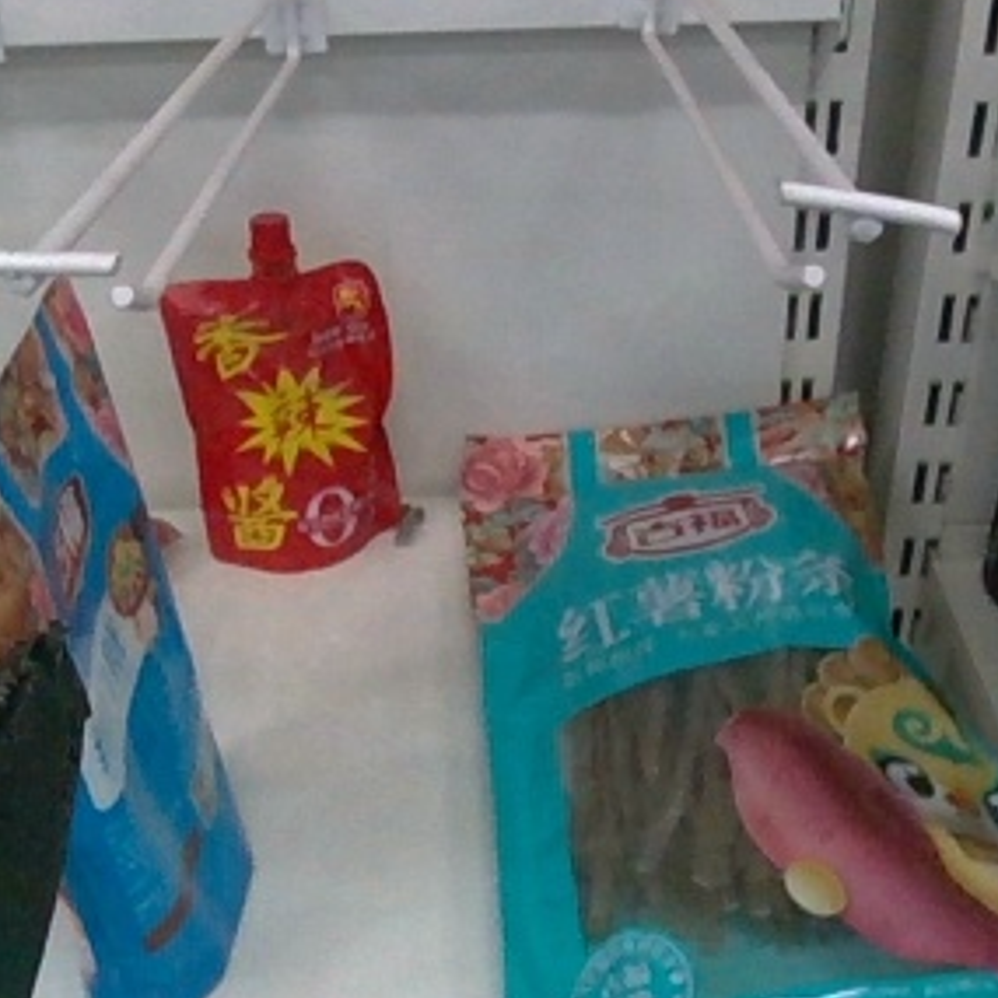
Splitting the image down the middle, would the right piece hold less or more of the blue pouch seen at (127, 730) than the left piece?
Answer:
less
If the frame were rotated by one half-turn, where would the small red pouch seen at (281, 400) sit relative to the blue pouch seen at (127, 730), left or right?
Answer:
left
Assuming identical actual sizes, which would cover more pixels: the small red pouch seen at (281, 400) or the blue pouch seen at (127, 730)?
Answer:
the blue pouch
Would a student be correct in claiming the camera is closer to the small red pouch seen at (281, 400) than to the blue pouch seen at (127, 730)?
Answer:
no
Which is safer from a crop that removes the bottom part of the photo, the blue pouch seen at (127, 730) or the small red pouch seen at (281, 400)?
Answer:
the small red pouch
